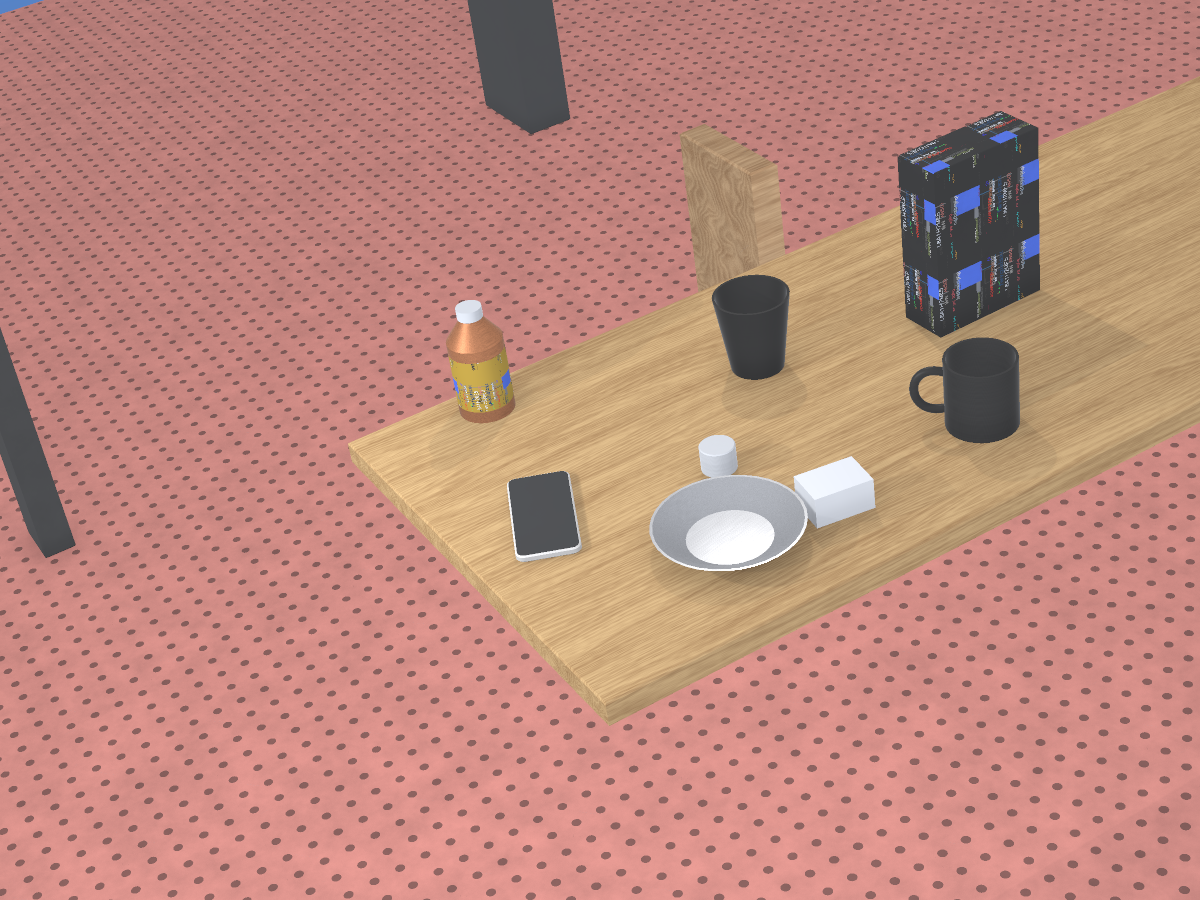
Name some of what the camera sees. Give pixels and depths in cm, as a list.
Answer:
- block [835, 491]: 210.8 cm
- mug [976, 390]: 216.9 cm

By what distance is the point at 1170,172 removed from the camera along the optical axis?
2.639 m

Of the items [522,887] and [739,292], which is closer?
[739,292]

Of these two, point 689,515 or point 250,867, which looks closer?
point 689,515

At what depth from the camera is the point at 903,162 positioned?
2308 millimetres

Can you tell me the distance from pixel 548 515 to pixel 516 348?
2.126 m

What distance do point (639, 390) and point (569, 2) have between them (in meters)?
3.620

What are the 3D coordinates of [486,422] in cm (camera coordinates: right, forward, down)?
(-13.1, 236.6, -3.2)

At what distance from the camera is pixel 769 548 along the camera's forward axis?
2097mm

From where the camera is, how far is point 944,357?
220.1cm

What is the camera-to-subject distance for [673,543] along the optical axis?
83.26 inches

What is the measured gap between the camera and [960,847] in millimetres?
2985

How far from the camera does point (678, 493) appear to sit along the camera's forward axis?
7.101ft

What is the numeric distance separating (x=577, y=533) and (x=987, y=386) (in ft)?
1.511

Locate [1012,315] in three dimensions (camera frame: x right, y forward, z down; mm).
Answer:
(485, 2408, -158)

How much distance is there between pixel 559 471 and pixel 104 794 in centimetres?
141.5

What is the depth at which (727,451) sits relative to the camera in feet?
7.224

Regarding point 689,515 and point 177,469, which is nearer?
point 689,515
